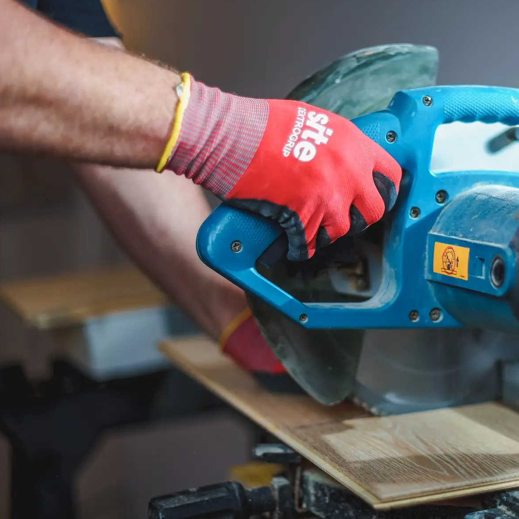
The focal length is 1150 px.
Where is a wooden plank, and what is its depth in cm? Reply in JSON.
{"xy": [399, 439], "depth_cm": 90.3}
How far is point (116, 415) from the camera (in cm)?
119.6
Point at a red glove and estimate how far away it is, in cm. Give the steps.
Location: (282, 164)
Endpoints: (175, 121), (391, 206)
Apparent span = sqrt((391 - 175)**2 + (206 - 121)**2) = 232 px
Actual span ~ 16.6 cm
Distance from the camera = focal length * actual span / apparent span = 1150 * 16.6 / 232 = 82.3 cm
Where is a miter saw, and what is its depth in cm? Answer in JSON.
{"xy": [478, 350], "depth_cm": 96.7}
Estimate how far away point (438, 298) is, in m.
0.870
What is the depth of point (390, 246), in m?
0.874
